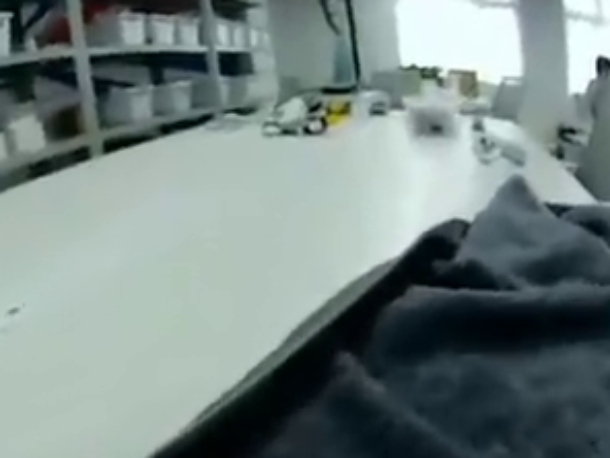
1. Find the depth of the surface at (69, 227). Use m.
Roughly 0.51 m.
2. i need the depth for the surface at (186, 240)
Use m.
Roughly 0.44 m.
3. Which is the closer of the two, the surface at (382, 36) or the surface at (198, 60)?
The surface at (198, 60).
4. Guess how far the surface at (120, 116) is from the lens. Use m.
Roughly 2.89 m.
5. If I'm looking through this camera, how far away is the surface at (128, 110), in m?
Roughly 2.86 m.
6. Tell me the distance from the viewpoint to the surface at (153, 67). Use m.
Roughly 3.69 m.
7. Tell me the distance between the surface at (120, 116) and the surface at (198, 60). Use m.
Roughly 1.42 m.
